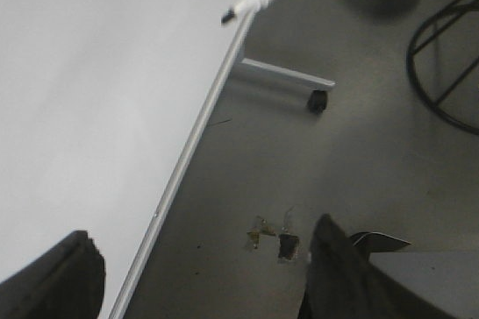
In order to align with the whiteboard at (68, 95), should the arm translate left or right?
[A] right
[B] left

B

Looking down the gripper's axis, how far ahead of the tips is the whiteboard?
[A] 27 cm
[B] 13 cm
[C] 55 cm
[D] 112 cm

A

